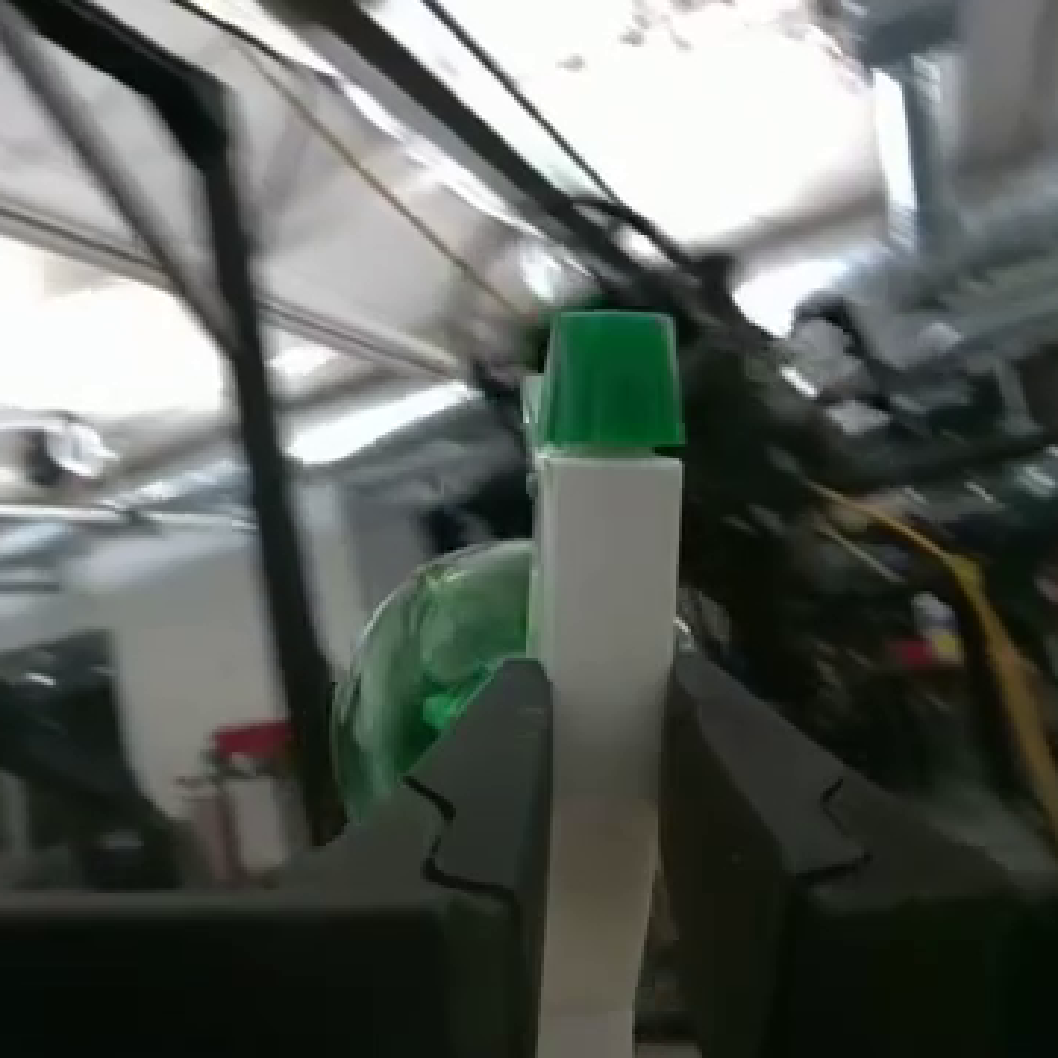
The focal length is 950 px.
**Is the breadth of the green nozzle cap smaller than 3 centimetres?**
Yes.

